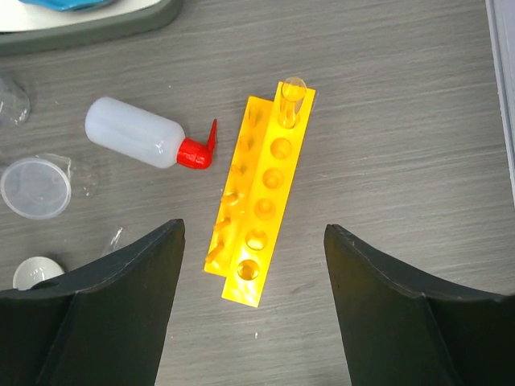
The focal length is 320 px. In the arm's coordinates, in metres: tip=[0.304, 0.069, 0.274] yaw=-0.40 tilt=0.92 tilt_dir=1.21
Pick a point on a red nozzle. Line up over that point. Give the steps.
Red nozzle: pixel (197, 152)
Spot straight below the gripper: (263, 218)
Gap right in the image ≈ -0.079 m
Gap up in the image ≈ 0.075 m
Image right, in the arm's axes = (cos(yaw), sin(yaw)) = (cos(-0.40), sin(-0.40)) = (0.921, -0.389)
Image up, in the arm's axes = (-sin(yaw), cos(yaw)) = (0.389, 0.921)
Move = gap right × image right + gap up × image up = -0.079 × (0.921, -0.389) + 0.075 × (0.389, 0.921) = (-0.044, 0.100) m
Target = tip + move = (0.304, 0.069) + (-0.044, 0.100) = (0.260, 0.169) m
Distance to move = √((-0.044)² + 0.100²) = 0.109 m
Lined up before the move (within 0.02 m)? 0.109 ≥ 0.02, so no
